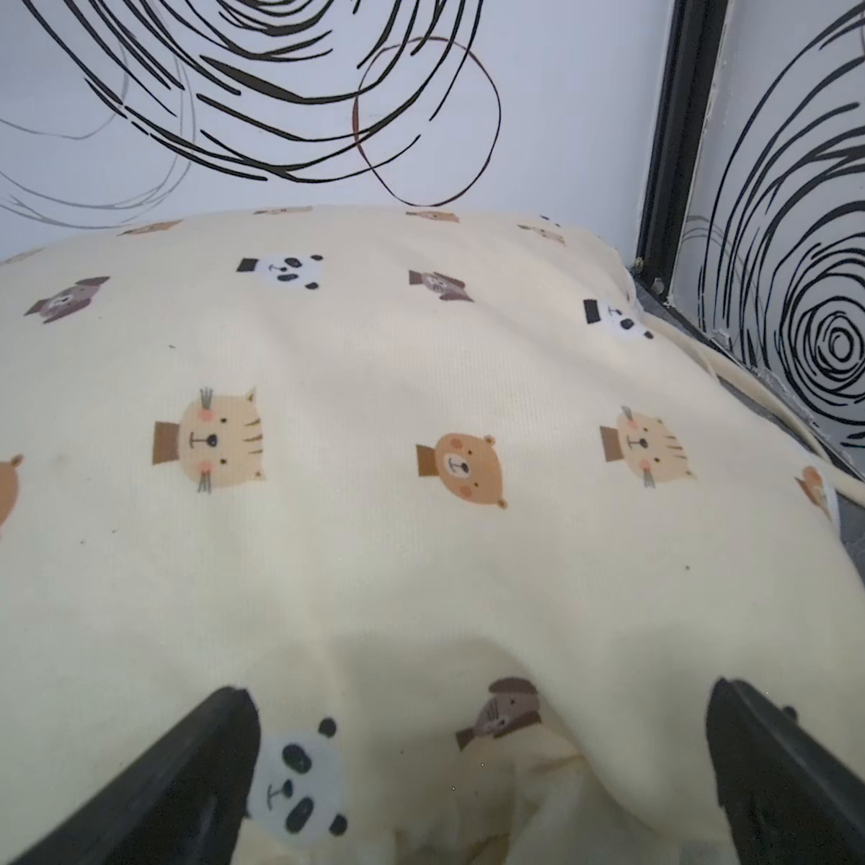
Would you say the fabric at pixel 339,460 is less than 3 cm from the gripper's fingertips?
No.
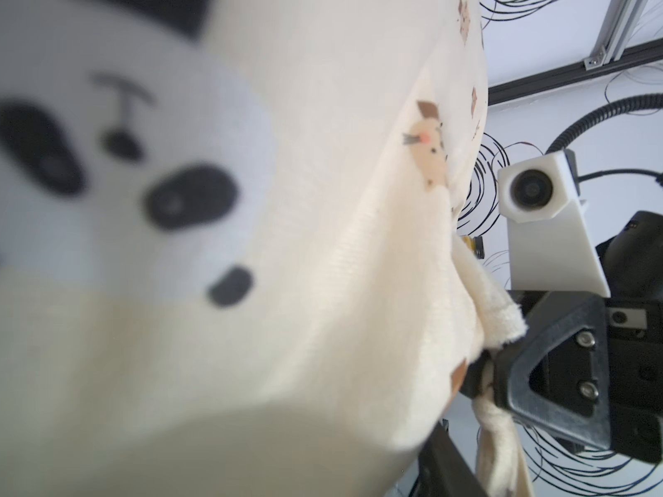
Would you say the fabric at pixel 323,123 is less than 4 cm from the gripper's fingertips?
No.
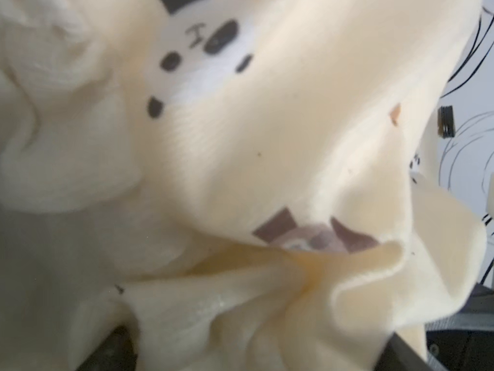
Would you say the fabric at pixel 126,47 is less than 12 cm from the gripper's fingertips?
Yes.
